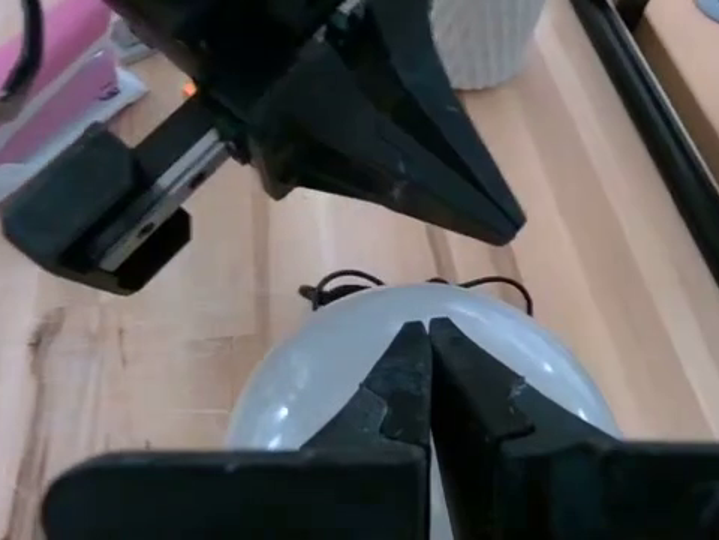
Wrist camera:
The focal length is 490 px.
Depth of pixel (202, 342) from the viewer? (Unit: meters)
roughly 0.292 meters
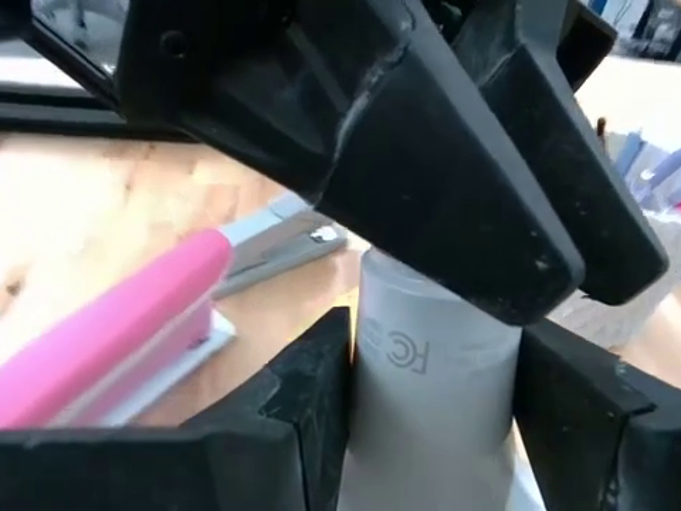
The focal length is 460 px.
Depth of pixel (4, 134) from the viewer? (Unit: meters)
roughly 0.485 meters
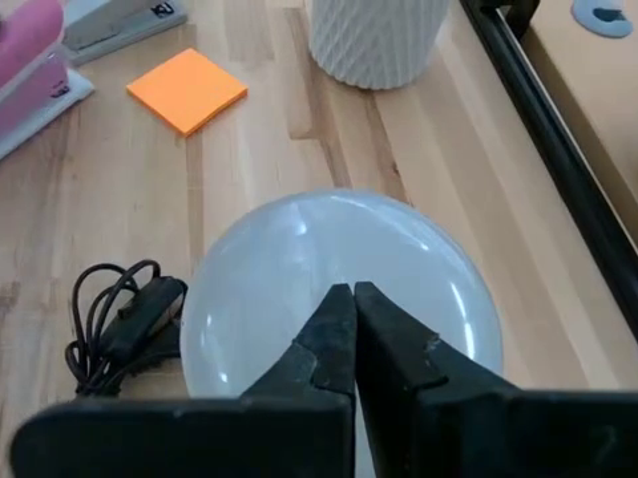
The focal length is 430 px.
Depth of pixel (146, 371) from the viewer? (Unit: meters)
roughly 0.268 meters
